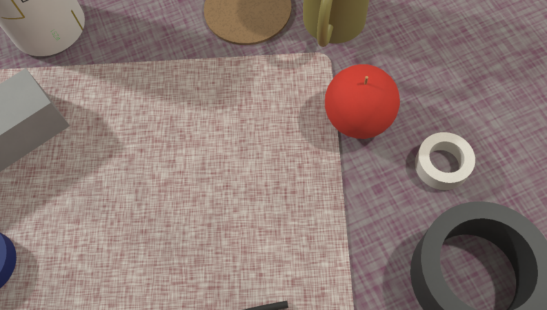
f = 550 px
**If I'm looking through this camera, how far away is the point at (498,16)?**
59.1 centimeters.

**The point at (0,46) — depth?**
60.5 centimeters.

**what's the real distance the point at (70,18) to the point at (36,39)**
4.1 centimeters.

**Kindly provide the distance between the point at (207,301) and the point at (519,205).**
29.7 centimeters.

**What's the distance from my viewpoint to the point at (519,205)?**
50.3 centimeters.

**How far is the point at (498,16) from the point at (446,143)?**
17.8 centimeters.

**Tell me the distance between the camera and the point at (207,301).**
47.7 centimeters.

